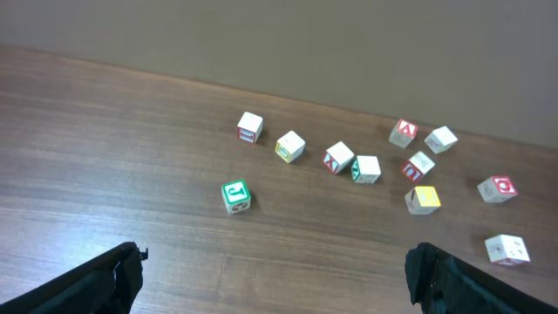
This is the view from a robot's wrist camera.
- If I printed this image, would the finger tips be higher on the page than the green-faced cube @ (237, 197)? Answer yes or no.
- no
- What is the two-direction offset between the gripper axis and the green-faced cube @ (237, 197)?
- left: 5.2 cm / down: 12.9 cm
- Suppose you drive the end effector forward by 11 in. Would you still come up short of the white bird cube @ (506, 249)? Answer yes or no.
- no
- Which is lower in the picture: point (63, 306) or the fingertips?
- point (63, 306)
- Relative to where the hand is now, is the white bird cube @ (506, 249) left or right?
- right
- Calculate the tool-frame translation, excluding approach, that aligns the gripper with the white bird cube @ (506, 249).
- right: 29.1 cm / down: 19.0 cm
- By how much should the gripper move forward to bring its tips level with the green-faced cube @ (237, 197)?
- ~22.5 cm
